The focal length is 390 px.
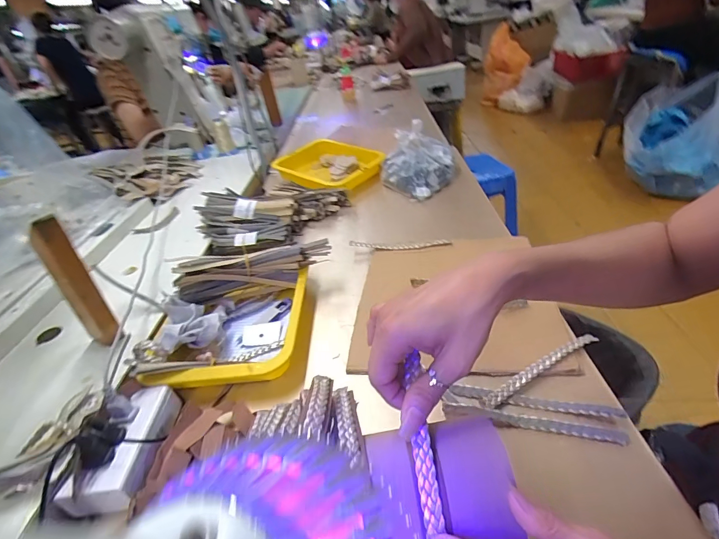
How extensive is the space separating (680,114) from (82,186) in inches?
95.98

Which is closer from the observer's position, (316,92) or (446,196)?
(446,196)

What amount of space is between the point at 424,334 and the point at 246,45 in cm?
123.0

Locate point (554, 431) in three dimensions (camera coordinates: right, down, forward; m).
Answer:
(0.189, 0.157, 0.373)

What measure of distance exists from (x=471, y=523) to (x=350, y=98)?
65.97 inches

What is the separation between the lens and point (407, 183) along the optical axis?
79.8cm

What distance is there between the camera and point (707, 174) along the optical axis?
5.692 ft

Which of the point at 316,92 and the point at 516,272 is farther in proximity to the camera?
the point at 316,92

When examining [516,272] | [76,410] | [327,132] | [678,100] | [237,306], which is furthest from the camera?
[678,100]

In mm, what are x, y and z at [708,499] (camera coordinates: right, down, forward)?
(285, 188, 315)

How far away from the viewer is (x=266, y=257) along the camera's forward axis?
57.6 cm

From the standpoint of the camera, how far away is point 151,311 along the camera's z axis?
57.3 cm

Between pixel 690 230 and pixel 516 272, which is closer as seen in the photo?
pixel 516 272

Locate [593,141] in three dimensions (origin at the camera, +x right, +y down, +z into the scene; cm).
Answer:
(147.2, -80.6, 242.4)

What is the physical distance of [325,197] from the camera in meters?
0.788

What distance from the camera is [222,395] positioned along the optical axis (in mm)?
466

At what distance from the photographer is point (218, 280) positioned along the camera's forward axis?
0.557 meters

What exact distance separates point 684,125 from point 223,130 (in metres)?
2.063

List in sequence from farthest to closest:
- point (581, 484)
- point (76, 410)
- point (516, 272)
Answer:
point (76, 410) > point (581, 484) > point (516, 272)

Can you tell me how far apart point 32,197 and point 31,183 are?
0.027 metres

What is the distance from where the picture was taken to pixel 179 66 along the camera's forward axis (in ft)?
4.153

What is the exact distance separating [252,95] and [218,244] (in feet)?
2.632

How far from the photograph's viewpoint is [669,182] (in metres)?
1.776
